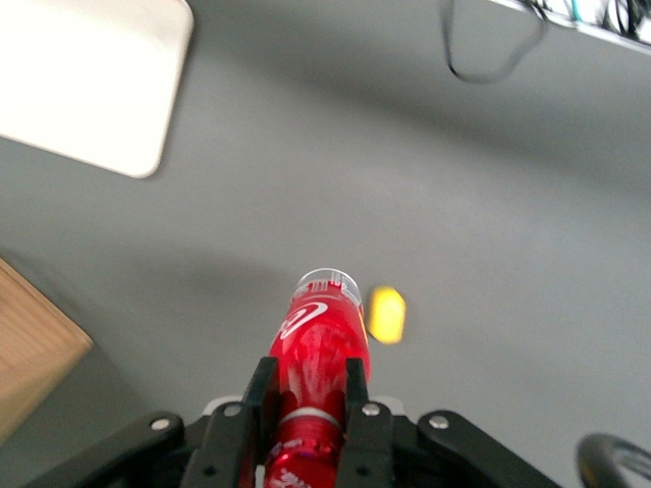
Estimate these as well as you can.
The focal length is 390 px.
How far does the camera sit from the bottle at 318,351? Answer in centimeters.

15.2 centimeters

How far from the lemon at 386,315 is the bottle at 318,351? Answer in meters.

0.426 meters

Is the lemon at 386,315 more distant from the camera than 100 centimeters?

no

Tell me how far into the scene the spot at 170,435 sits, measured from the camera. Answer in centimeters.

10.2 centimeters

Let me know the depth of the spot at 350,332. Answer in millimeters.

170 millimeters

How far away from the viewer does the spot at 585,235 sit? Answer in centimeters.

58.4 centimeters

